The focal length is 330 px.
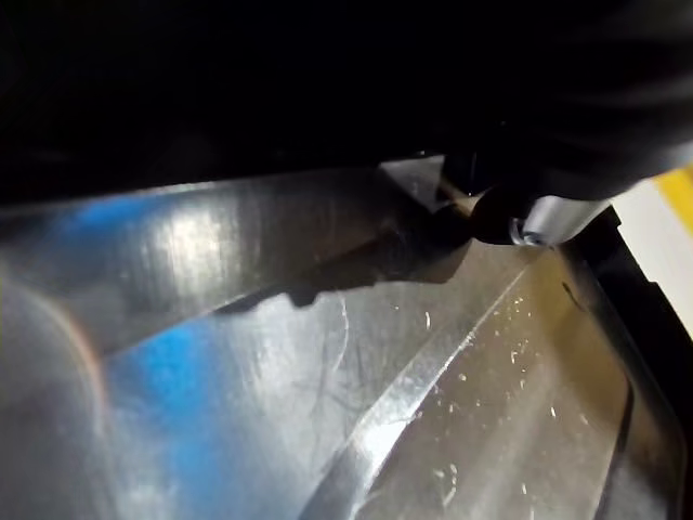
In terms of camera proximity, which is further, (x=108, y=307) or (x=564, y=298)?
(x=564, y=298)

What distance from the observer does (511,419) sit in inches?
3.98

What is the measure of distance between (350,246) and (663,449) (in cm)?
17.8

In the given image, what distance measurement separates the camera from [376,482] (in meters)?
0.074

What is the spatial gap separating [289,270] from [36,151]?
53 mm

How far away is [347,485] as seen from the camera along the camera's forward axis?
70 millimetres

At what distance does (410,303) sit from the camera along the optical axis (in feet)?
0.317

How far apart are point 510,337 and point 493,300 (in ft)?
0.046

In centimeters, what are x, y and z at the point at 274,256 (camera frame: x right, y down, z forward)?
(-2.0, -0.3, 7.9)

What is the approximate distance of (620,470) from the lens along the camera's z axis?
128 mm

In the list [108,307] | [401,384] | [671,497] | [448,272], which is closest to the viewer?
[108,307]

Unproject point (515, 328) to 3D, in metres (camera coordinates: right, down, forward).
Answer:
(0.058, 0.021, 0.118)

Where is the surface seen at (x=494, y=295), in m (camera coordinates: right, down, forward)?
(0.050, 0.009, 0.117)

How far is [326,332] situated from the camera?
0.080 m

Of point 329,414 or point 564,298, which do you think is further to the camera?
point 564,298

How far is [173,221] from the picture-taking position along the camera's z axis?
0.232 ft

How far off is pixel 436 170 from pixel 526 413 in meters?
0.086

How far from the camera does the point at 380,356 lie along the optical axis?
8.5 cm

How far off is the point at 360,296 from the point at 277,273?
23mm

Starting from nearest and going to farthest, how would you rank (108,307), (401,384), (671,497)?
(108,307), (401,384), (671,497)

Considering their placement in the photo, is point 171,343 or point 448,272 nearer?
point 171,343

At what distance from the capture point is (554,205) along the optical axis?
67 mm

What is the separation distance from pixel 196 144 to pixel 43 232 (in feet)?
0.108
